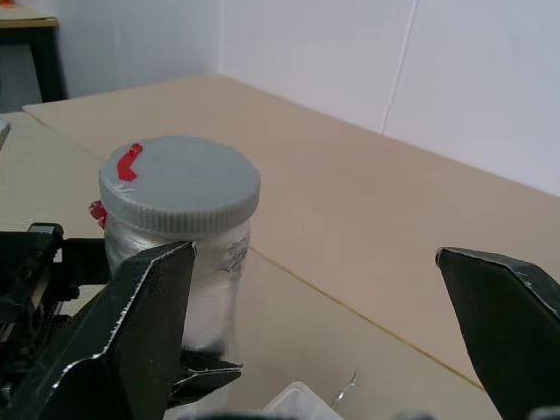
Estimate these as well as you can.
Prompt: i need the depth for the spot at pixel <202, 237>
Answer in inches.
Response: 4.4 inches

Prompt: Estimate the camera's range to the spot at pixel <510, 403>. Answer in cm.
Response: 7.2 centimeters

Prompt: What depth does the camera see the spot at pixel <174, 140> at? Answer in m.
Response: 0.143 meters

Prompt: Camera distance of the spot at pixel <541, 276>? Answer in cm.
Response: 7.0 centimeters

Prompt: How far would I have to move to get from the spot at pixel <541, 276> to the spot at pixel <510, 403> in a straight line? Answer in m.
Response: 0.025 meters

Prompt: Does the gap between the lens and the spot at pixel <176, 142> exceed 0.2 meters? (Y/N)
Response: N

